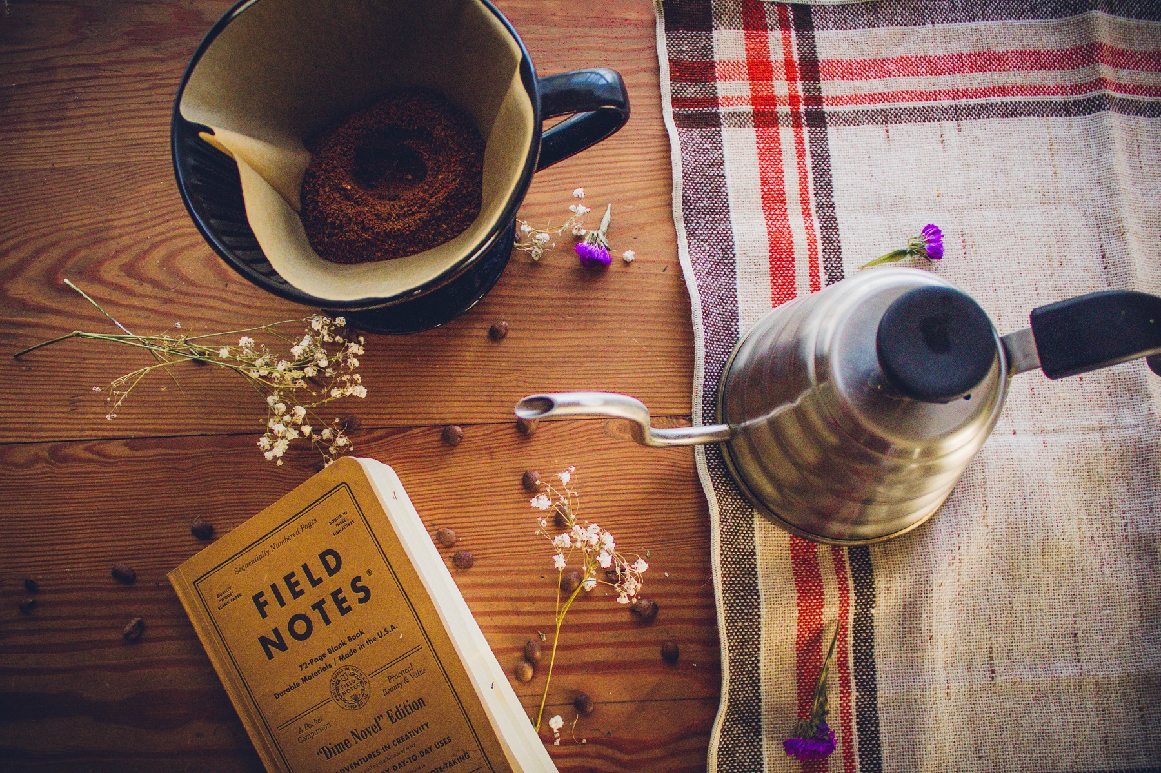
Along the camera's viewing axis, the dried baby's breath sprig located at [260, 369] is 314mm out.
In terms of distance to the camera, between pixel [1059, 193] and pixel [364, 37] the larger belongs to pixel [1059, 193].
The distance from the camera to the purple dried flower located at [816, 726] is 304mm.
Measured in 3D, the distance from the thin flower stem located at [555, 643] to the dried baby's breath sprig located at [260, 369] is 171mm.
The camera sees the thin flower stem located at [555, 643] at a depth of 321mm.
The camera is separated from pixel [554, 496] by 329mm.
From where the picture was taken, pixel [965, 45] is about 347mm away.
